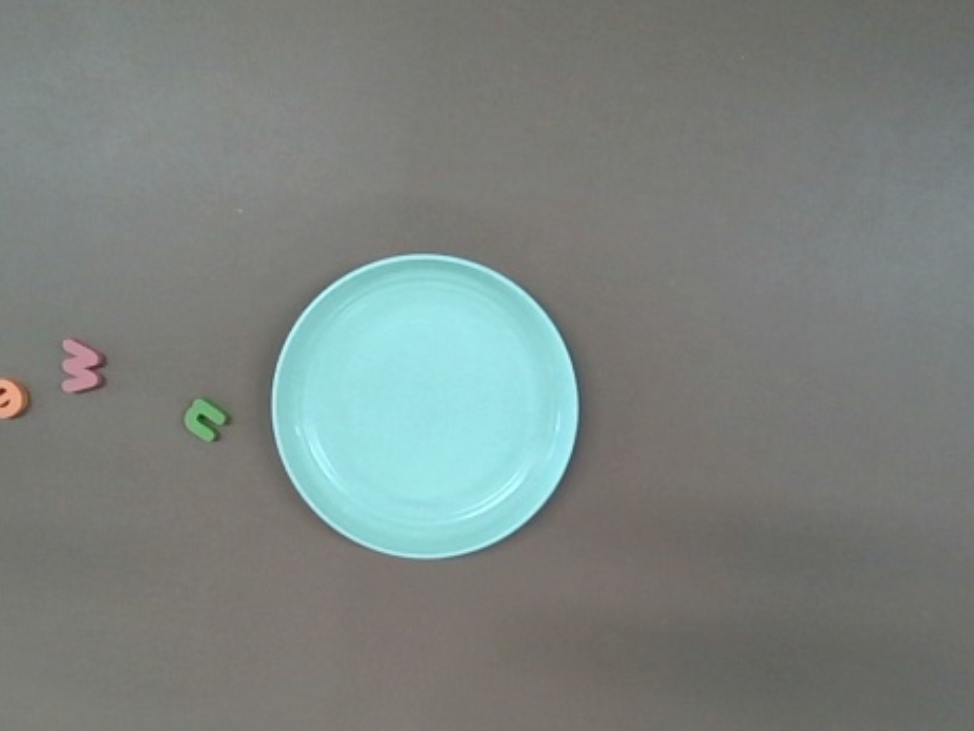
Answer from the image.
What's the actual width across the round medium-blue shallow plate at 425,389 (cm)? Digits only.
19.8

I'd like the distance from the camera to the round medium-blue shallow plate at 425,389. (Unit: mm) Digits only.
547

